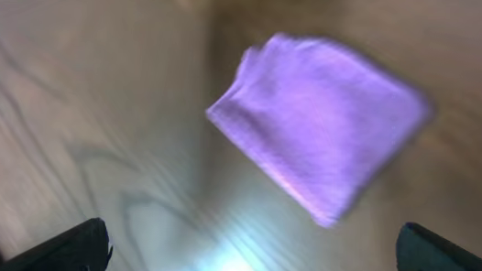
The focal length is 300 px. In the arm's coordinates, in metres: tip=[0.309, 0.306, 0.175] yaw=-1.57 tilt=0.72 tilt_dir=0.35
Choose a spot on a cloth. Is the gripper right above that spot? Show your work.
Cloth: pixel (313, 113)
Spot straight below the gripper: (308, 223)
Gap right in the picture ≈ 0.011 m
Gap up in the picture ≈ 0.091 m
Picture right, in the arm's axes = (cos(yaw), sin(yaw)) = (cos(-1.57), sin(-1.57)) = (0.001, -1.000)
Picture up, in the arm's axes = (-sin(yaw), cos(yaw)) = (1.000, 0.001)
Move = gap right × picture right + gap up × picture up = 0.011 × (0.001, -1.000) + 0.091 × (1.000, 0.001) = (0.091, -0.011) m
Goal = tip + move = (0.309, 0.306) + (0.091, -0.011) = (0.400, 0.295) m
Length of the move = √(0.091² + (-0.011)²) = 0.092 m
Lined up (within 0.02 m)? 0.092 ≥ 0.02, so no
